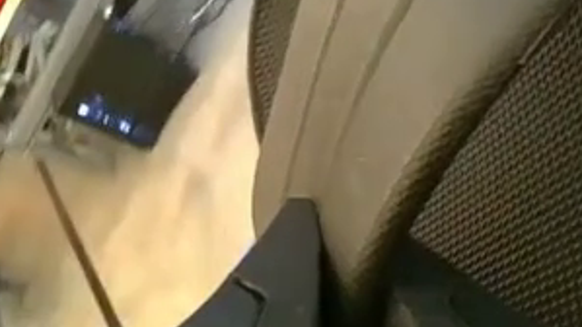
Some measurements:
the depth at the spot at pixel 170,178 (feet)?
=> 9.1ft
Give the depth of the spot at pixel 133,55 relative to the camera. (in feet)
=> 9.1ft
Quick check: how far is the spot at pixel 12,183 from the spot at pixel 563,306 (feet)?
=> 15.2ft
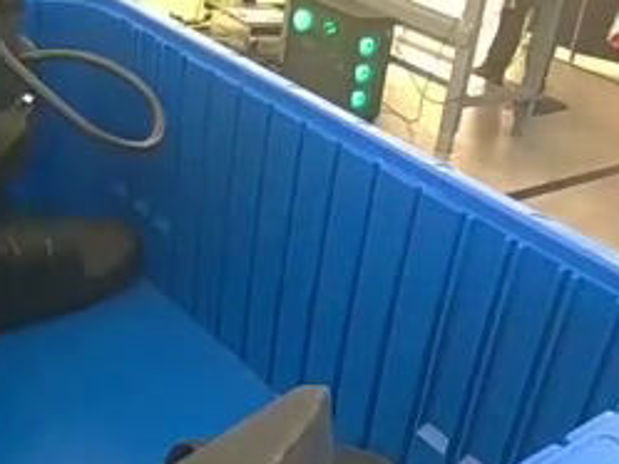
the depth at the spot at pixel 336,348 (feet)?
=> 1.6ft
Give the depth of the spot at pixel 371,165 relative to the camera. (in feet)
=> 1.4ft
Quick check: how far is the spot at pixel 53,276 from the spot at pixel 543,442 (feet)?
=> 1.2ft
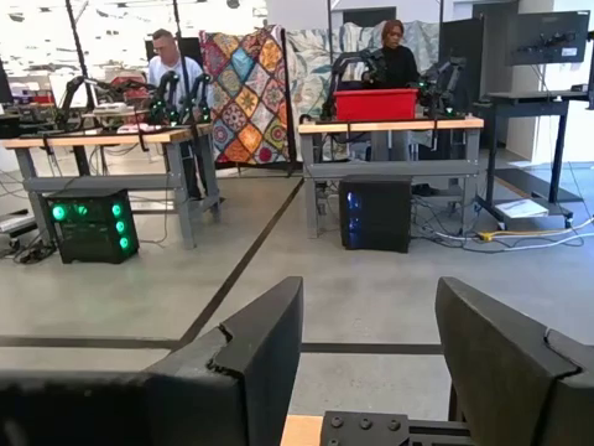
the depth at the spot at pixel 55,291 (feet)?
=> 8.5ft
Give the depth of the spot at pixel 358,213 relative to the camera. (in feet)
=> 9.0ft
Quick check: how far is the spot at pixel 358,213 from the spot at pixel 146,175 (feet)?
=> 5.0ft
